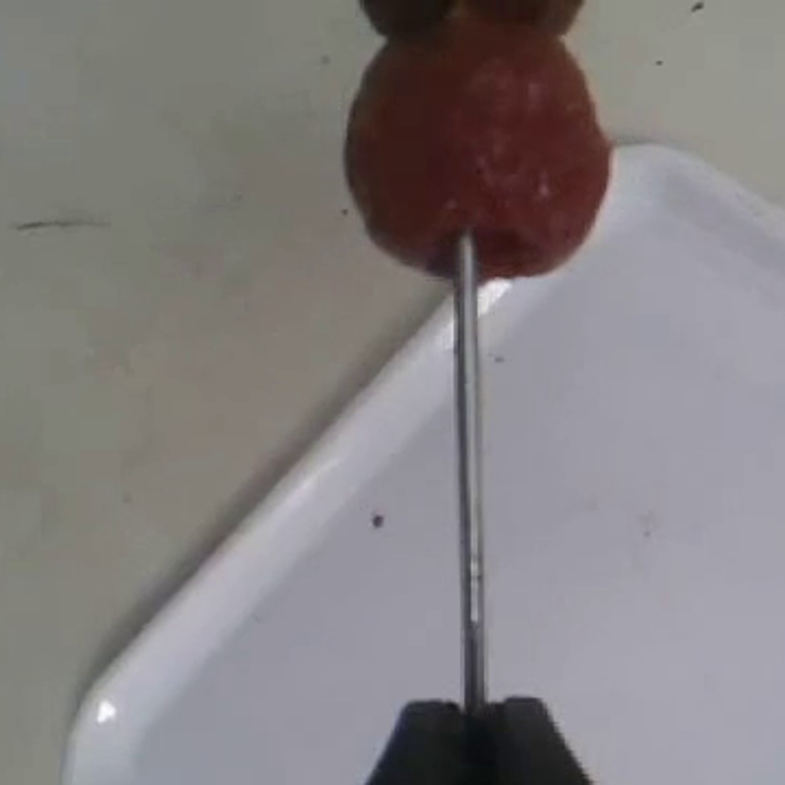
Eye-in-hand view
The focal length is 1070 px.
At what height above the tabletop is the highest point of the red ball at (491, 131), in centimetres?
Around 17.7 centimeters

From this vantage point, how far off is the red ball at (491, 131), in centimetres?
Around 10.2 centimeters

